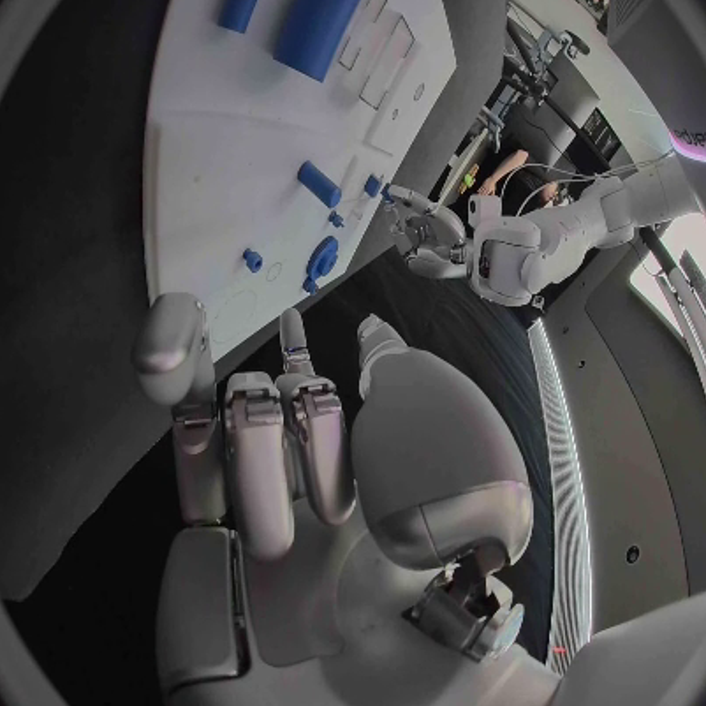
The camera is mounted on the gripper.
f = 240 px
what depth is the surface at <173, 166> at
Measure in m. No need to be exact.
0.08 meters
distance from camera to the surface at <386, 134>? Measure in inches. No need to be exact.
10 inches
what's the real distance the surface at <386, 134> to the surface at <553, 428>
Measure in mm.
2157 millimeters
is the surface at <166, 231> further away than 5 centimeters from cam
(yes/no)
yes
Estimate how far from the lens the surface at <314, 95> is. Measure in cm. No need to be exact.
13 centimeters
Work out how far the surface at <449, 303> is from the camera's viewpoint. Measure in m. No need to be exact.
1.62 meters
